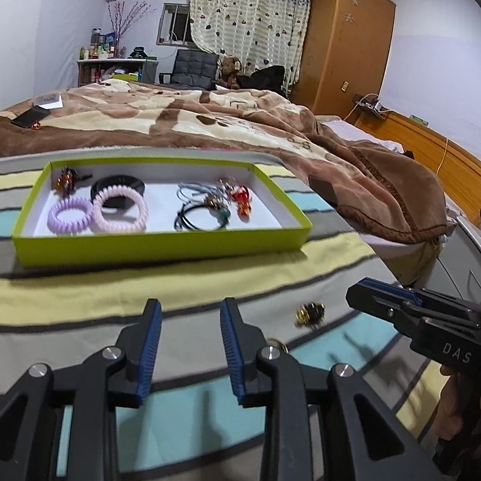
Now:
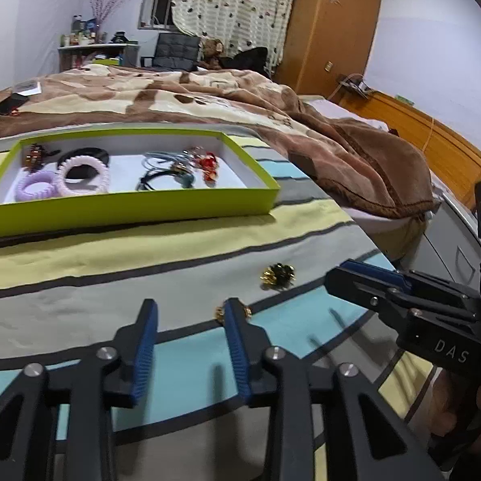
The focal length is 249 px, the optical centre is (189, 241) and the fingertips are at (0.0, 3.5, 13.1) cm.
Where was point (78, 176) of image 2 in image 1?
[113, 206]
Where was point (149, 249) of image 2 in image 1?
[192, 288]
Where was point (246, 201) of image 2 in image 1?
[281, 240]
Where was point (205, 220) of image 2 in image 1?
[243, 258]
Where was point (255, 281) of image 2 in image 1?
[290, 319]
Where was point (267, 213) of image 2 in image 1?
[298, 250]
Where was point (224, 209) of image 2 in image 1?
[260, 247]
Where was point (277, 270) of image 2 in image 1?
[310, 309]
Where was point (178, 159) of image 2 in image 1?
[212, 192]
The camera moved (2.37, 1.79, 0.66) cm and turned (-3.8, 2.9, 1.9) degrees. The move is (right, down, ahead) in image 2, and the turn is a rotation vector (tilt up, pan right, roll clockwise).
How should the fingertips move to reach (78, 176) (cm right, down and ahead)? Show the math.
Same point in image 1: (113, 206)
Lens distortion: too large to triangulate
Depth ~ 23.3 cm
Right of the camera ~ -11.5 cm
Down from the camera ~ -6.7 cm
From the fingertips = (right, down, depth) - fingertips = (-11.5, -6.7, 23.3) - (0.0, 3.5, 13.1) = (-11.5, -10.2, 10.2) cm
Between the fingers? no
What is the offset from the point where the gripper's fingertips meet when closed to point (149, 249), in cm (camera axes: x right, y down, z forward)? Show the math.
Same point in image 1: (192, 288)
Lens distortion: small
Without the rotation = (192, 288) rotated by (3.8, -2.9, -1.9) degrees = (181, 271)
Disparity in x = 181 - 149 = 32 px
Pixels from centre = 181 - 189 = -8 px
Depth = (focal length * move right - pixels from centre * move ahead) / disparity = (249 * 2.37 - (-8) * 0.66) / 32 = (590.13 - (-5.28)) / 32 = 595.41 / 32 = 18.6 cm
Right of the camera = (x - centre x) * depth / focal length = (149 - 189) * 18.6 / 249 = -3.0 cm
Down from the camera = (y - centre y) * depth / focal length = (249 - 241) * 18.6 / 249 = 0.6 cm
From the fingertips = (right, down, depth) - fingertips = (-3.0, 0.6, 18.6) - (0.0, 3.5, 13.1) = (-3.0, -2.9, 5.5) cm
Between the fingers? no
